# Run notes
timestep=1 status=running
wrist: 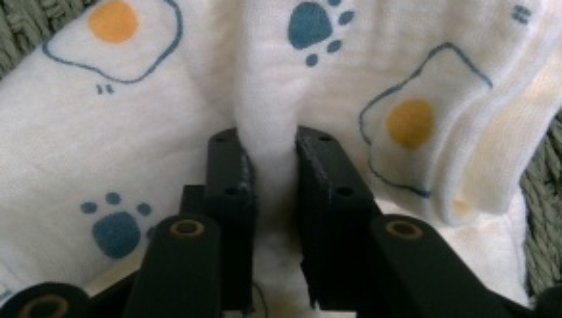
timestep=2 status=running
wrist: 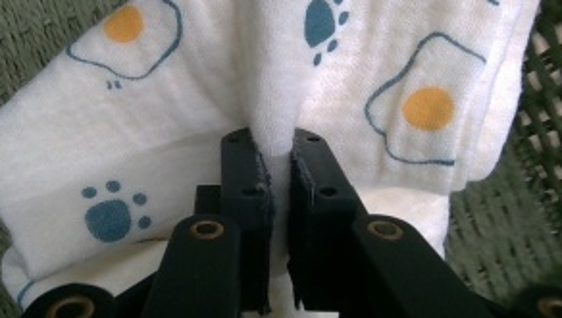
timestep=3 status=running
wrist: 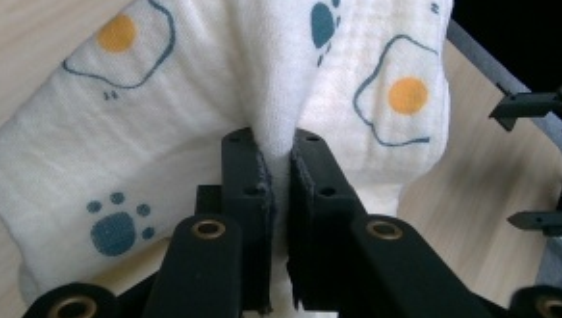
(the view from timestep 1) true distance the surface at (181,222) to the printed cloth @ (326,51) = 5.0 cm
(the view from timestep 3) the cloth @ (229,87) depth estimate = 11.4 cm
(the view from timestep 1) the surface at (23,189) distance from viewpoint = 8.9 cm
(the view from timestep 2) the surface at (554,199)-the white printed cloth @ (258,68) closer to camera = The white printed cloth @ (258,68)
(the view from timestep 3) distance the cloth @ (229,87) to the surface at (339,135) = 3.9 cm
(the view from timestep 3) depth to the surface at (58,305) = 5.4 cm
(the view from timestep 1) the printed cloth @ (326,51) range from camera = 9.5 cm
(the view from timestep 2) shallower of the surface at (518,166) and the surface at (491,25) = The surface at (491,25)
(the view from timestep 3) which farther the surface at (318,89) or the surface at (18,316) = The surface at (18,316)
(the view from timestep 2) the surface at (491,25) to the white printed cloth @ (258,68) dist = 6.3 cm
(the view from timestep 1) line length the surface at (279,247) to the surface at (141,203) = 3.4 cm
